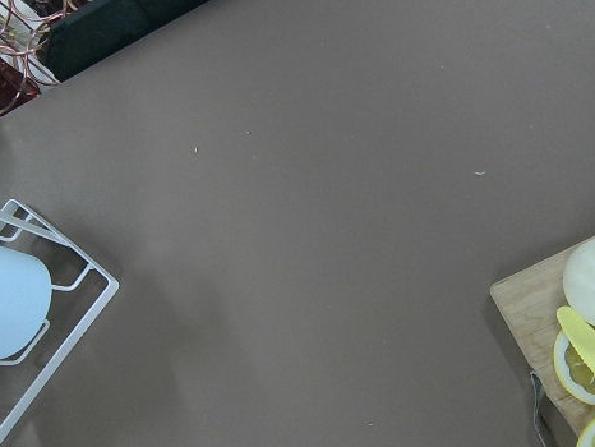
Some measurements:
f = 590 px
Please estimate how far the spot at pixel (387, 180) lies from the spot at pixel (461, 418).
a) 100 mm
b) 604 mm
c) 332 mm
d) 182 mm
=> d
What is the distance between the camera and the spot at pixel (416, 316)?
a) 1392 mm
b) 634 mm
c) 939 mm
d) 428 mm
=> d
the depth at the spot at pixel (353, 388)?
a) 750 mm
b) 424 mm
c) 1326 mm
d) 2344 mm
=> b
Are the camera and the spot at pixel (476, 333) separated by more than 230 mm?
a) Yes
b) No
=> a
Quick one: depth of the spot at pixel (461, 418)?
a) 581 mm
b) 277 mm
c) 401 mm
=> c
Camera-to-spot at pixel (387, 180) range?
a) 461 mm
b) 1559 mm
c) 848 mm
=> a
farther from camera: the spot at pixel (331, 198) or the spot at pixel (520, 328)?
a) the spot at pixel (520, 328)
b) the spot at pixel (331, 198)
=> b
